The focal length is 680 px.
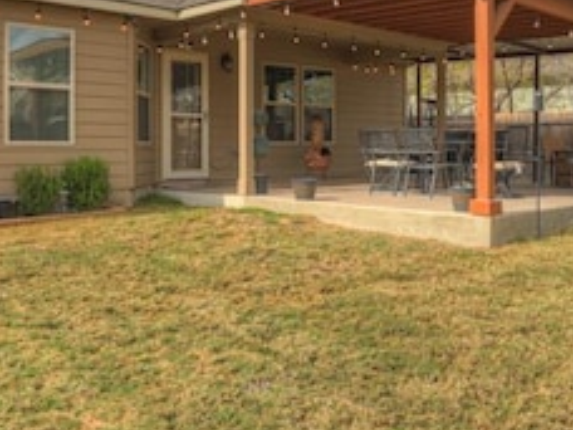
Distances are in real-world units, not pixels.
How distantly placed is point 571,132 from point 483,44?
24.4 feet

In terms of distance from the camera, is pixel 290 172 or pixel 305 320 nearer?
pixel 305 320

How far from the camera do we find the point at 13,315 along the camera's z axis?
16.6 ft

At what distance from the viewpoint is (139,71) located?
32.1 feet

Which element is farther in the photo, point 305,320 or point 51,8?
point 51,8

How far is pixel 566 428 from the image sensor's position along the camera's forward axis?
11.2ft

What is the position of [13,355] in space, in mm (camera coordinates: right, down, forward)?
(-1643, 826, 4395)

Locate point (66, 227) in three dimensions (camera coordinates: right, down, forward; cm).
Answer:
(-246, 9, 795)

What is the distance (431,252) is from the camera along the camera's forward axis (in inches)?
259

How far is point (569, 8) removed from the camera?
826 cm

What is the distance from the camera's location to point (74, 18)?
8709 millimetres

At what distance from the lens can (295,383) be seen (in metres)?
3.91

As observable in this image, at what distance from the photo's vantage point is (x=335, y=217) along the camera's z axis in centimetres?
793

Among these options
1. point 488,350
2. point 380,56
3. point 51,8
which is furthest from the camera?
point 380,56

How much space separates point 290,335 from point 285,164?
7.24 m

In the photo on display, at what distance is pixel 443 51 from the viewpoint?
12.3m

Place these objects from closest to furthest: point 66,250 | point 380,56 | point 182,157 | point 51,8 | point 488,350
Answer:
point 488,350 < point 66,250 < point 51,8 < point 182,157 < point 380,56

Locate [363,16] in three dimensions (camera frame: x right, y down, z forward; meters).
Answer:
(1.17, -3.00, 9.77)

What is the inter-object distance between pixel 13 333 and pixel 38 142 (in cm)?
444

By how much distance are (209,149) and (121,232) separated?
3502 millimetres

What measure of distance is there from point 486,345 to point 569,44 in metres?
8.97

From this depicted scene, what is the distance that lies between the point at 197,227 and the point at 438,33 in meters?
6.15

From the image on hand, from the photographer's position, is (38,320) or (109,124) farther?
(109,124)
